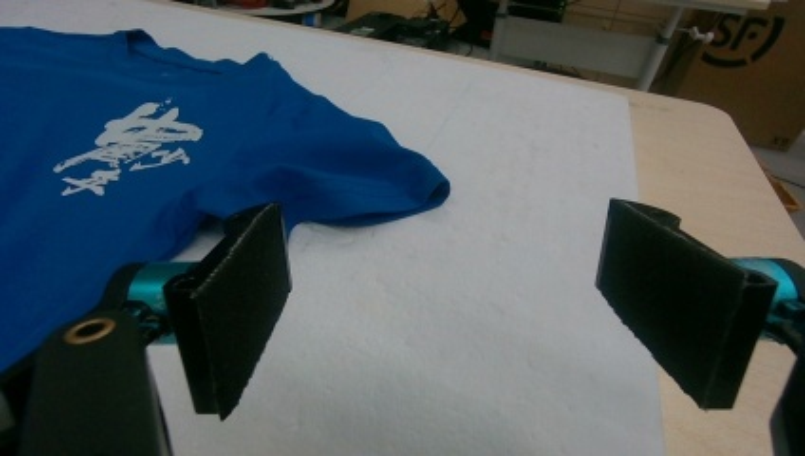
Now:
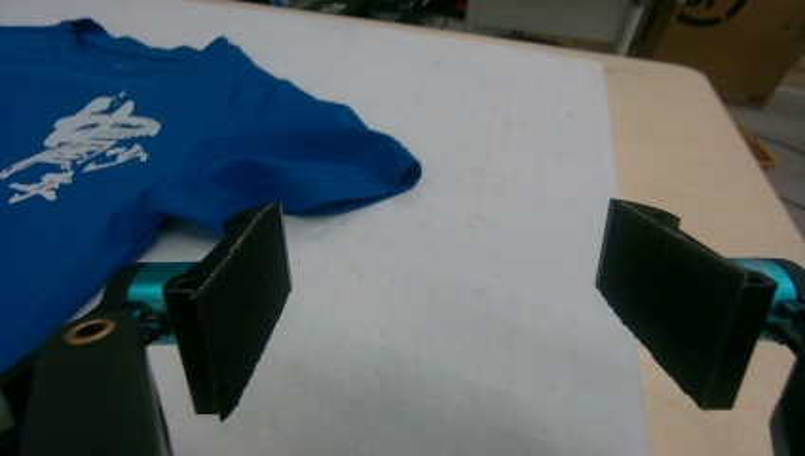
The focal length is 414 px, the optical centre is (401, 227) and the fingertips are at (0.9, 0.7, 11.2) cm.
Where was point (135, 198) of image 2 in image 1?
[180, 198]
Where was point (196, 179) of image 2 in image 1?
[236, 183]
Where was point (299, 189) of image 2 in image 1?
[332, 199]
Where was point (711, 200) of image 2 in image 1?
[734, 237]
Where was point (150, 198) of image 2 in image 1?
[196, 198]
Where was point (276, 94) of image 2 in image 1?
[312, 108]
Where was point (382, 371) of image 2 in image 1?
[406, 379]
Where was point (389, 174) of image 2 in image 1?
[419, 191]
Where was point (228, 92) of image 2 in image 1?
[267, 104]
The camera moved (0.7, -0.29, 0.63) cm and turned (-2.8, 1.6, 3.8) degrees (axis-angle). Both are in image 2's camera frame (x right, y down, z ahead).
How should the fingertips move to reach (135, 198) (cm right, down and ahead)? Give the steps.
Same point in image 1: (180, 198)
Lens distortion: small
With the camera's turn undone = (180, 198) rotated by (2.8, -1.6, -3.8) degrees = (162, 192)
Disparity in x = 162 - 135 = 27 px
Pixels from centre = 162 - 401 = -239 px
Depth = (focal length × move right - pixels from centre × move ahead) / disparity = (414 × 0.7 - (-239) × 0.63) / 27 = (289.8 - (-150.57)) / 27 = 440.37 / 27 = 16.3 cm
Right of the camera = (x - centre x) × depth / focal length = (135 - 401) × 16.3 / 414 = -10.5 cm
Down from the camera = (y - centre y) × depth / focal length = (198 - 227) × 16.3 / 414 = -1.1 cm
From the fingertips = (right, down, depth) - fingertips = (-10.5, -1.1, 16.3) - (0.9, 0.7, 11.2) = (-11.4, -1.8, 5.1) cm
Between the fingers? no
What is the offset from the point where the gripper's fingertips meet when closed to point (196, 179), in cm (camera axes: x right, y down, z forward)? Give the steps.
Same point in image 1: (236, 183)
Lens distortion: small
With the camera's turn undone = (236, 183) rotated by (2.8, -1.6, -3.8) degrees = (218, 173)
Disparity in x = 218 - 196 = 22 px
Pixels from centre = 218 - 401 = -183 px
Depth = (focal length × move right - pixels from centre × move ahead) / disparity = (414 × 0.7 - (-183) × 0.63) / 22 = (289.8 - (-115.29)) / 22 = 405.09 / 22 = 18.4 cm
Right of the camera = (x - centre x) × depth / focal length = (196 - 401) × 18.4 / 414 = -9.1 cm
Down from the camera = (y - centre y) × depth / focal length = (179 - 227) × 18.4 / 414 = -2.1 cm
From the fingertips = (right, down, depth) - fingertips = (-9.1, -2.1, 18.4) - (0.9, 0.7, 11.2) = (-10.0, -2.8, 7.2) cm
Between the fingers? no
